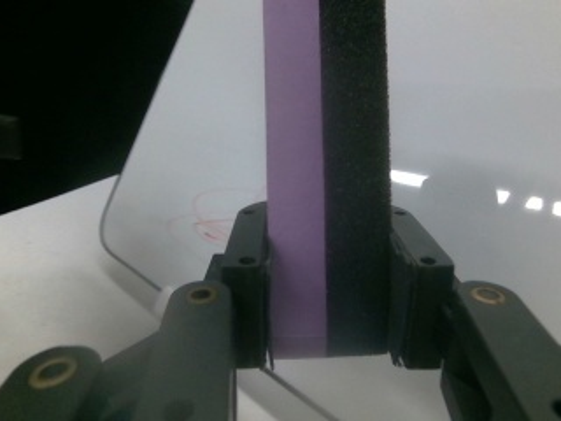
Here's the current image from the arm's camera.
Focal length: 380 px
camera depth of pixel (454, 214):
17.3 centimeters.
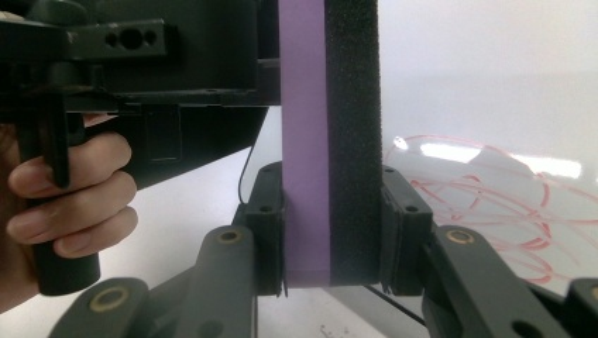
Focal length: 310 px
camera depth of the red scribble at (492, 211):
16.1 centimeters.
